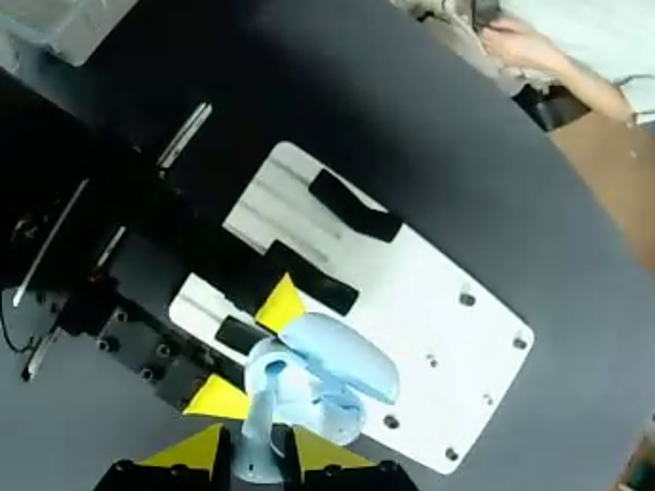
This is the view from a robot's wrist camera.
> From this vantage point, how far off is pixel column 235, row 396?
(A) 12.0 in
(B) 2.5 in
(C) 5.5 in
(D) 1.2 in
C
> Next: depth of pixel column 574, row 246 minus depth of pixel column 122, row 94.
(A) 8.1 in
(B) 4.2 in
B
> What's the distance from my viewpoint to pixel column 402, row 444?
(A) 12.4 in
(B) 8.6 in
A
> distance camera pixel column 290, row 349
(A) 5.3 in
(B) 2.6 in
A
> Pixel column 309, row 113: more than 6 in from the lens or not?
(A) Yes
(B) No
A
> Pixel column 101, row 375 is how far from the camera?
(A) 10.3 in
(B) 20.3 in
A
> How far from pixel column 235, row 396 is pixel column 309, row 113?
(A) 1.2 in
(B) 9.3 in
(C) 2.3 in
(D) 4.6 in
B
